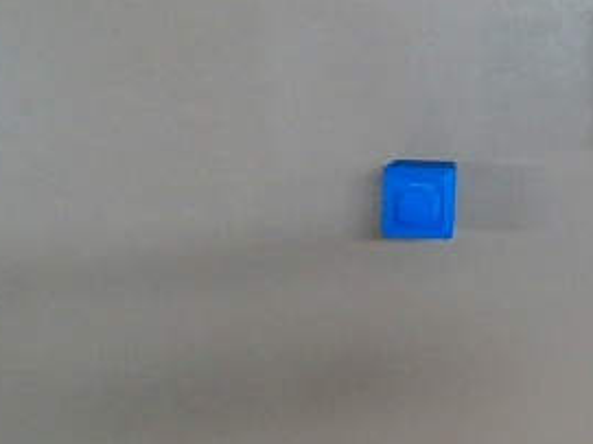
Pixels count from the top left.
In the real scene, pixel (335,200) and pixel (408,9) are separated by 0.143 m, point to point.
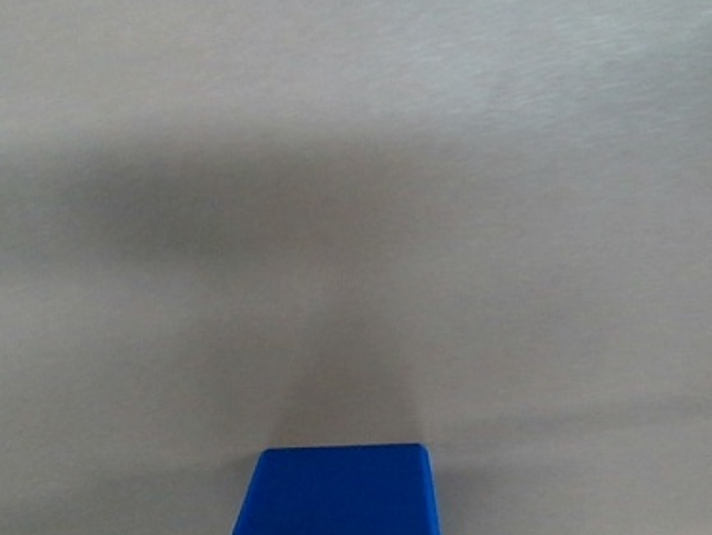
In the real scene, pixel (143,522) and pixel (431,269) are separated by 0.106 m, point to point.
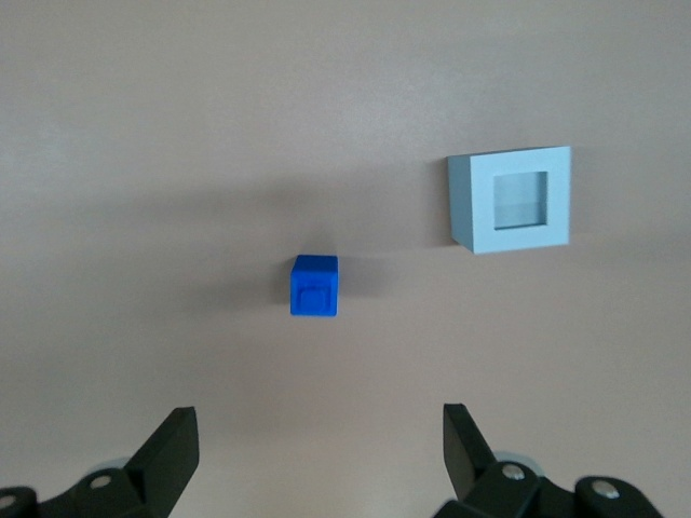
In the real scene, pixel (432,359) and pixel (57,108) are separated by 0.487 m, point to point.
